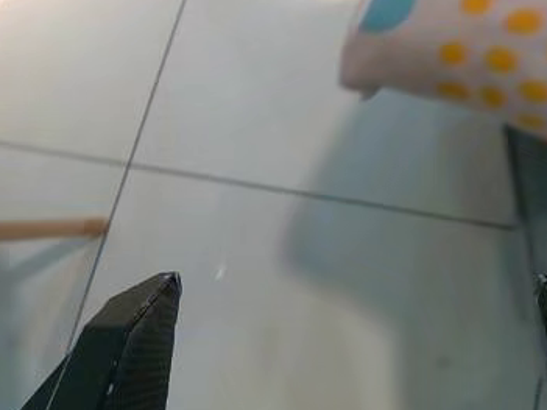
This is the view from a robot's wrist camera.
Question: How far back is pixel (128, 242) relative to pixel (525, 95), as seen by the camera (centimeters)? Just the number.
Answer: 56.0

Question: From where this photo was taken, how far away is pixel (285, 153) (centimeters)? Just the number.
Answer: 82.0

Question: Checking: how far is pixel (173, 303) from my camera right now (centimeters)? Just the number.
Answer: 10.9

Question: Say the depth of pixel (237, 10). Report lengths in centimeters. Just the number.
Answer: 89.2

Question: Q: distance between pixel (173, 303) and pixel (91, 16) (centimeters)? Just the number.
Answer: 93.1

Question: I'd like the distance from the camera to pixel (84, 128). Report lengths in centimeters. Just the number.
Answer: 92.4

